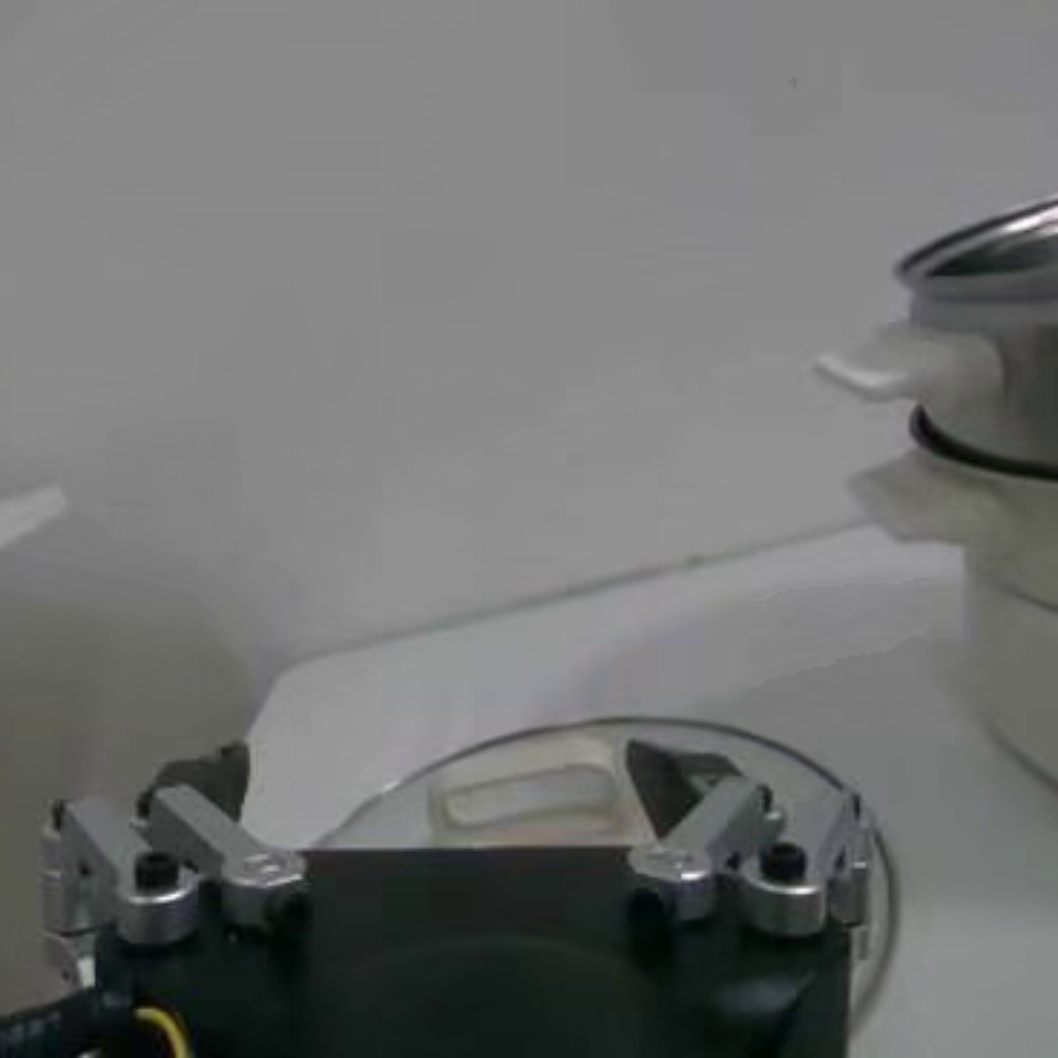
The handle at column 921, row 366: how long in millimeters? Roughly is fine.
Approximately 74 mm.
